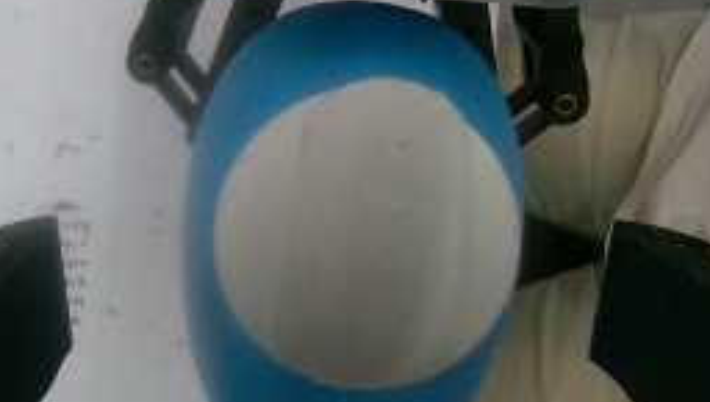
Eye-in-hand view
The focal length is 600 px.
(1) depth from camera for point (409, 192)
Solution: 73 mm.
(2) In this picture, how far from the camera is point (572, 142)?
Solution: 491 mm.
(3) Give me the depth of point (395, 242).
Solution: 74 mm.
(4) From this vantage point, how far off is the spot at (367, 237)?
Solution: 73 mm.
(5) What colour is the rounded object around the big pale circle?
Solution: It is blue.
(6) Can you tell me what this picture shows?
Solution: A rounded object with a large pale circle on it sits close to the camera between the black parts of a gripper, with a whitish surface on the left and beige fabric on the right.
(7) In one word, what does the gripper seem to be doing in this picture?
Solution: Grasping
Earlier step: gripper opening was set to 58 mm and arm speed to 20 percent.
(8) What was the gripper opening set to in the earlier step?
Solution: The gripper opening was set to 58 mm.
